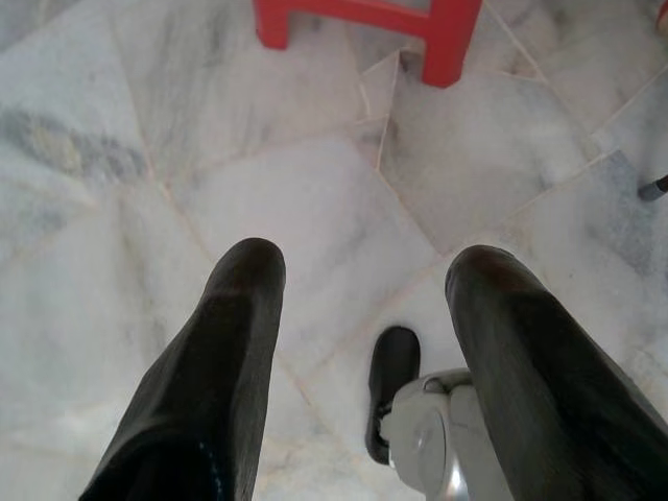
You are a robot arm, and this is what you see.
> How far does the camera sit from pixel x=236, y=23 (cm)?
70.0cm.
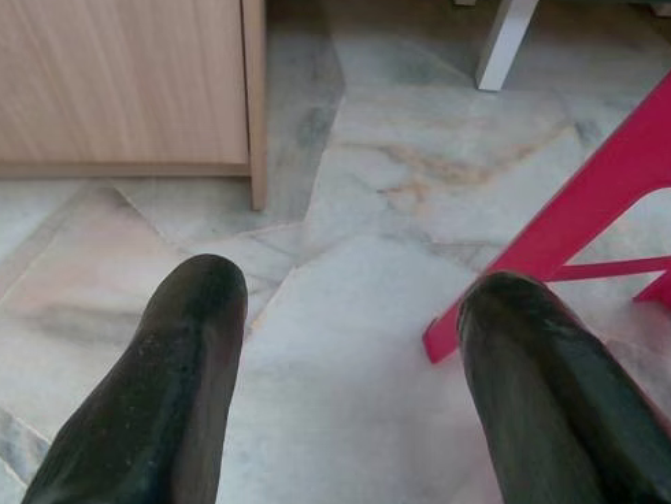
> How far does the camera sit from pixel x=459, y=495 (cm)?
56.5cm.
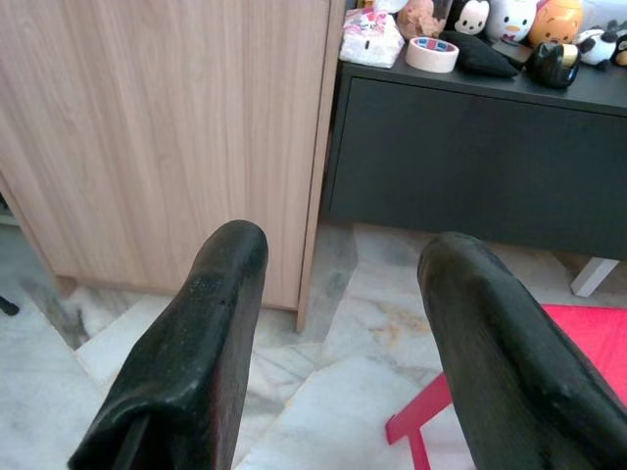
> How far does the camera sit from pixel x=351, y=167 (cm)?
79.4cm.
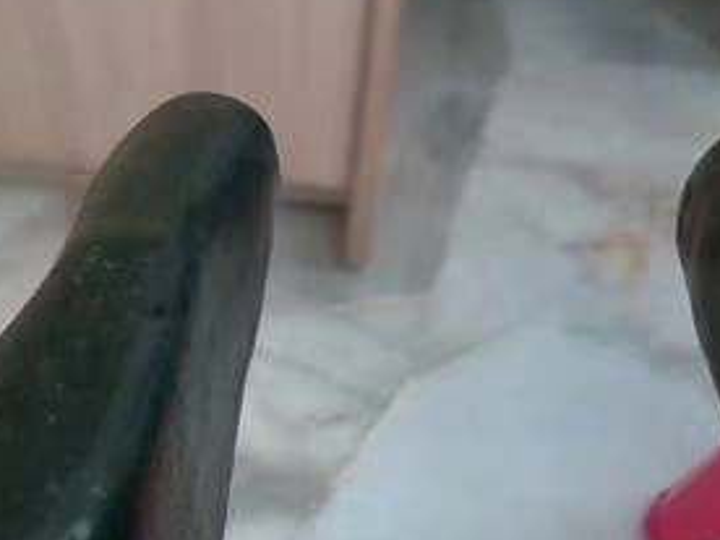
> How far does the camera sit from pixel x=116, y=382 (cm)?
6.3cm.
